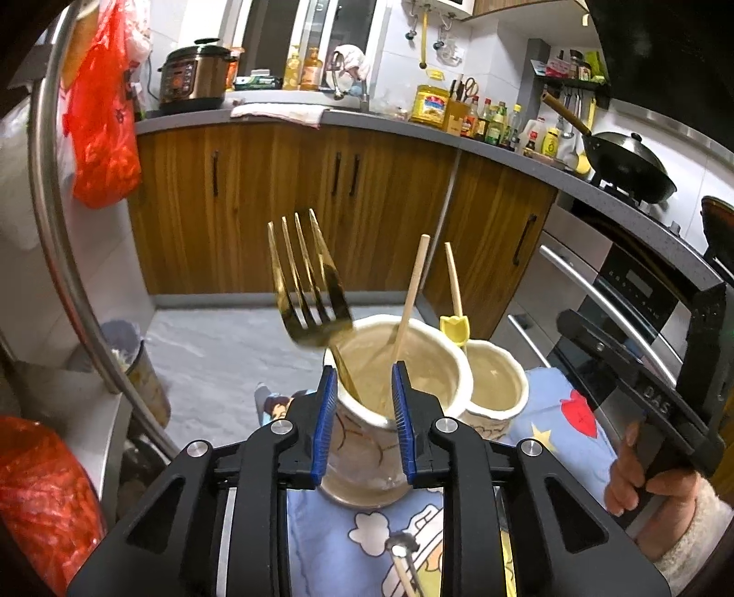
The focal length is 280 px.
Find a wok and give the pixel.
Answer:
[629,166]

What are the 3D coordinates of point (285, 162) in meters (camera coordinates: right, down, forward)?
(-0.263, -0.451, 0.799)

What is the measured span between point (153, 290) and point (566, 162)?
1.875 metres

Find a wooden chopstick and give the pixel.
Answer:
(413, 294)

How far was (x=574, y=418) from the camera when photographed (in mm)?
307

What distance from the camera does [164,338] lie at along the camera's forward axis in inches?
35.64

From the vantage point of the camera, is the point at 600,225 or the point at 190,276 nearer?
the point at 600,225

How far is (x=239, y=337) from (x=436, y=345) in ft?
3.235

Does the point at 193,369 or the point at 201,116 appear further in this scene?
the point at 193,369

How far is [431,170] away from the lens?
931mm

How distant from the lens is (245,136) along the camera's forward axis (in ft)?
2.314

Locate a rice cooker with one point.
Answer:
[195,76]

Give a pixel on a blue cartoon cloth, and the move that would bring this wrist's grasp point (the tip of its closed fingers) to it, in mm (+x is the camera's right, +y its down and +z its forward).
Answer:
(551,413), offset (255, 118, 180)

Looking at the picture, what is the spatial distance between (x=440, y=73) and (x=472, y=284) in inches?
41.86

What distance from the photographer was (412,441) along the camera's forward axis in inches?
2.99

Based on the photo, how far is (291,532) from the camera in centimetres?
16.9

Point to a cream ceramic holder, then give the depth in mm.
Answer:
(367, 441), 137 mm

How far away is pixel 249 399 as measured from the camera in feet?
2.635

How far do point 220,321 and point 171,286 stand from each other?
0.853 feet

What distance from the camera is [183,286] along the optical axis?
0.968 metres

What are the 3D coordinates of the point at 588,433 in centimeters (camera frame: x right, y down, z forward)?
(32.0, 18.7, 28.4)

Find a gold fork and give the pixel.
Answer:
[312, 334]

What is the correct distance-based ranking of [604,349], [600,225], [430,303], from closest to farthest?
[604,349] < [600,225] < [430,303]
